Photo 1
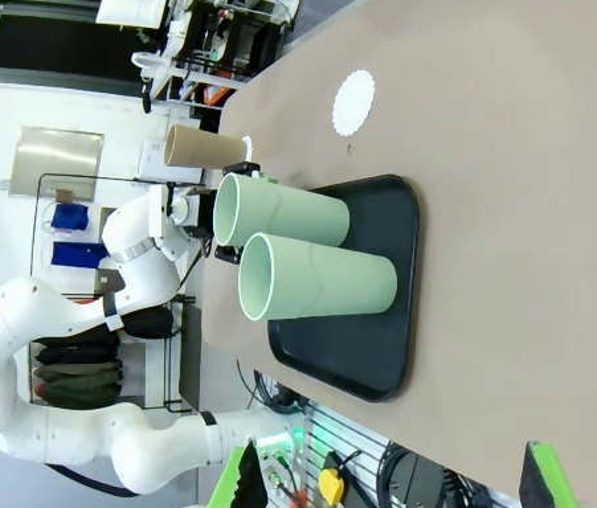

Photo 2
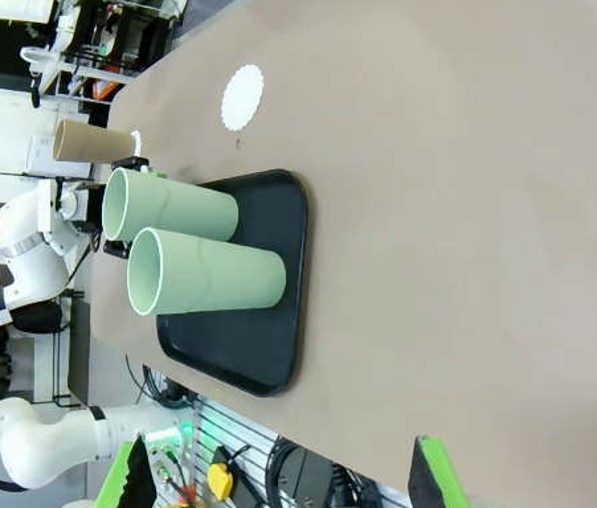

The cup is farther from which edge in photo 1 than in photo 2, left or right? left
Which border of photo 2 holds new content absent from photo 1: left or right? right
